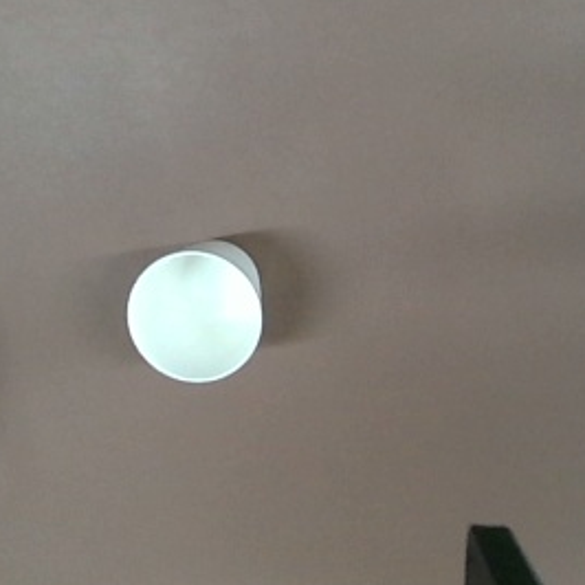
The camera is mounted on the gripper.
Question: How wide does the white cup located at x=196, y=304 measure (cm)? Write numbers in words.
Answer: seven centimetres

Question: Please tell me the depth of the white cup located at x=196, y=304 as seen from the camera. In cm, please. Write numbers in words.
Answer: forty-eight centimetres

